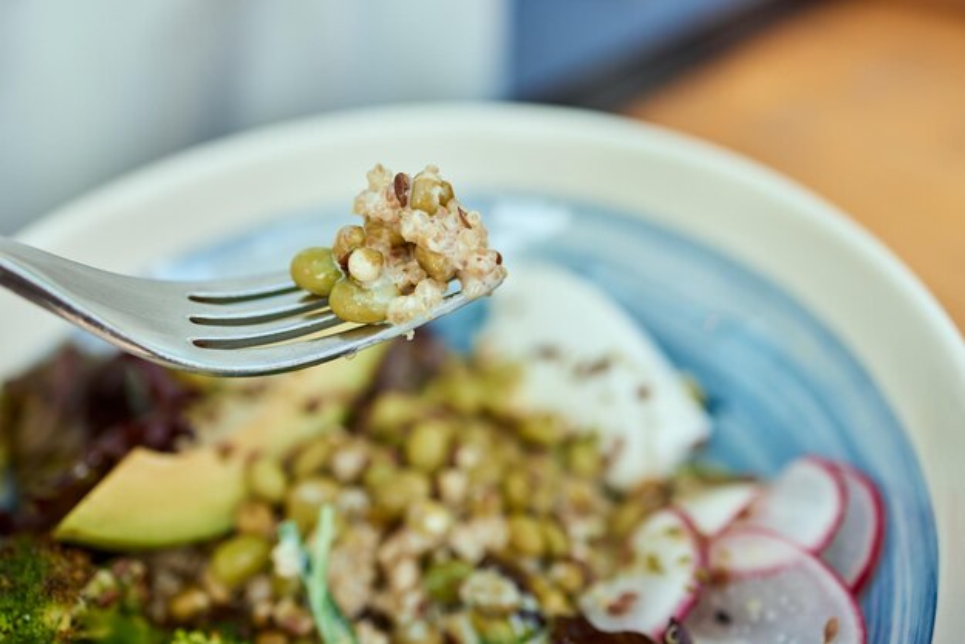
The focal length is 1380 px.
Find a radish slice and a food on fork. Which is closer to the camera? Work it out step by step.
Radish slice: at (857, 530), depth ~ 29.2 cm
Food on fork: at (401, 251), depth ~ 26.2 cm
Depths: 26.2 < 29.2
Closer: food on fork
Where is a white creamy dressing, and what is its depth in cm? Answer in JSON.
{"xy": [594, 370], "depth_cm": 34.9}
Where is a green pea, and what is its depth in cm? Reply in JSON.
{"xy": [361, 301], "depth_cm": 25.5}
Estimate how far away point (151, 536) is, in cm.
30.7
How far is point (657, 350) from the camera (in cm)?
35.2
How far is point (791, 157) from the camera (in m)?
0.438
